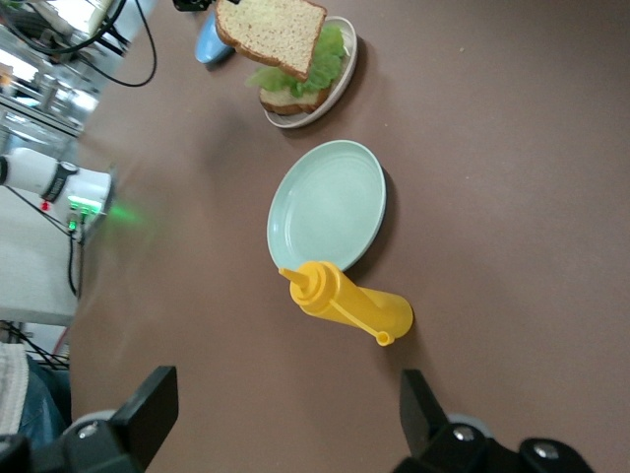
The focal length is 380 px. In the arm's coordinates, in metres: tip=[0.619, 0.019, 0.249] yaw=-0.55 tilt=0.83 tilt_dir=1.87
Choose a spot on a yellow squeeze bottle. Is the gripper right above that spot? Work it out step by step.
Yellow squeeze bottle: pixel (325, 293)
Spot straight below the gripper: (480, 382)
Error right in the picture ≈ -0.070 m
Error up in the picture ≈ 0.071 m
Picture right, in the arm's axes = (cos(yaw), sin(yaw)) = (cos(-0.55), sin(-0.55)) = (0.853, -0.523)
Picture up, in the arm's axes = (-sin(yaw), cos(yaw)) = (0.523, 0.853)
Move = error right * picture right + error up * picture up = -0.070 * (0.853, -0.523) + 0.071 * (0.523, 0.853) = (-0.023, 0.097) m
Target = tip + move = (0.619, 0.019) + (-0.023, 0.097) = (0.596, 0.116) m
Length of the move = sqrt((-0.023)^2 + 0.097^2) = 0.100 m
Lined up (within 0.02 m)? 0.100 >= 0.02, so no
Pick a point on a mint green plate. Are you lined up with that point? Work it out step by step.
Mint green plate: pixel (327, 211)
Spot straight below the gripper: (480, 382)
Error right in the picture ≈ -0.163 m
Error up in the picture ≈ 0.224 m
Picture right, in the arm's axes = (cos(yaw), sin(yaw)) = (cos(-0.55), sin(-0.55)) = (0.853, -0.523)
Picture up, in the arm's axes = (-sin(yaw), cos(yaw)) = (0.523, 0.853)
Move = error right * picture right + error up * picture up = -0.163 * (0.853, -0.523) + 0.224 * (0.523, 0.853) = (-0.022, 0.276) m
Target = tip + move = (0.619, 0.019) + (-0.022, 0.276) = (0.597, 0.295) m
Length of the move = sqrt((-0.022)^2 + 0.276^2) = 0.277 m
Lined up (within 0.02 m)? 0.277 >= 0.02, so no
